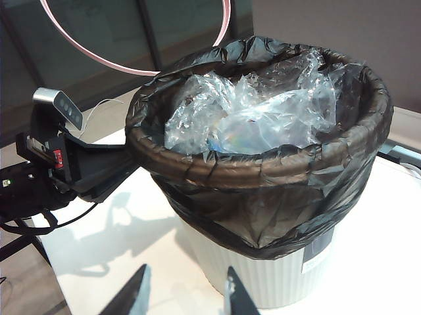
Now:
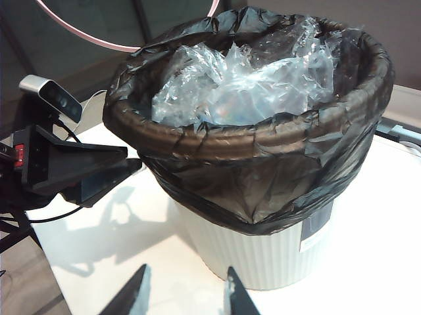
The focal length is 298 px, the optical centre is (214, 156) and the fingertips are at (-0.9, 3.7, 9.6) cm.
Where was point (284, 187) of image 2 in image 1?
[288, 214]
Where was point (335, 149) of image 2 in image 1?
[337, 181]
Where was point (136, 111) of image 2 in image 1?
[149, 137]
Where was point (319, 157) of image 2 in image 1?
[321, 188]
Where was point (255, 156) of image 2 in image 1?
[261, 185]
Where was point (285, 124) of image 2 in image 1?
[290, 156]
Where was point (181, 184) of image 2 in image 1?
[192, 205]
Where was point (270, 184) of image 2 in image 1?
[275, 211]
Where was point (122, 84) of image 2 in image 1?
[137, 111]
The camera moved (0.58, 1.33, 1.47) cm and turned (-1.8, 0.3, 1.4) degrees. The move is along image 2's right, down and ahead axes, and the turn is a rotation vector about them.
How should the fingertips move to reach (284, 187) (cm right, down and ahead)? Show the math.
Match in image 1: (288, 214)
Lens distortion: small
Without the rotation = (288, 214) rotated by (1.8, -0.3, -1.4) degrees = (287, 202)
Shift in y = 202 − 187 = 15 px
Pixels from centre = 202 − 156 = 46 px
Depth = (focal length × move down − pixels from centre × move ahead) / shift = (298 × 1.33 − 46 × 1.47) / 15 = (396.34 − 67.62) / 15 = 328.72 / 15 = 21.9 cm
Right of the camera = (x − centre x) × depth / focal length = (284 − 214) × 21.9 / 298 = 5.1 cm
Down from the camera = (y − centre y) × depth / focal length = (187 − 156) × 21.9 / 298 = 2.3 cm
From the fingertips = (right, down, depth) − fingertips = (5.1, 2.3, 21.9) − (-0.9, 3.7, 9.6) = (6.0, -1.4, 12.3) cm
Between the fingers? no
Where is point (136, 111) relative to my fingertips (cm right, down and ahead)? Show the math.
Match in image 1: (149, 137)
Lens distortion: small
Without the rotation = (149, 137) rotated by (1.8, -0.3, -1.4) degrees = (147, 129)
Shift in y = 129 − 111 = 18 px
Pixels from centre = 129 − 156 = -27 px
Depth = (focal length × move down − pixels from centre × move ahead) / shift = (298 × 1.33 − (-27) × 1.47) / 18 = (396.34 − (-39.69)) / 18 = 436.03 / 18 = 24.2 cm
Right of the camera = (x − centre x) × depth / focal length = (136 − 214) × 24.2 / 298 = -6.3 cm
Down from the camera = (y − centre y) × depth / focal length = (111 − 156) × 24.2 / 298 = -3.7 cm
From the fingertips = (right, down, depth) − fingertips = (-6.3, -3.7, 24.2) − (-0.9, 3.7, 9.6) = (-5.4, -7.4, 14.6) cm
Between the fingers? no
